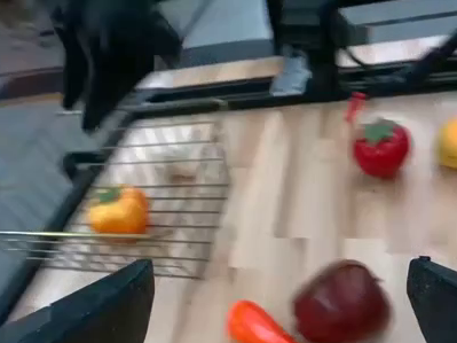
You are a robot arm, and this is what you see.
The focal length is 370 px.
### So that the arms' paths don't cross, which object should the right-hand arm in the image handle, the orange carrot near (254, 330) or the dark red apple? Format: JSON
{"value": "the dark red apple"}

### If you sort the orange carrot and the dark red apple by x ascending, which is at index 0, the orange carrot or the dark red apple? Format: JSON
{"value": "the orange carrot"}

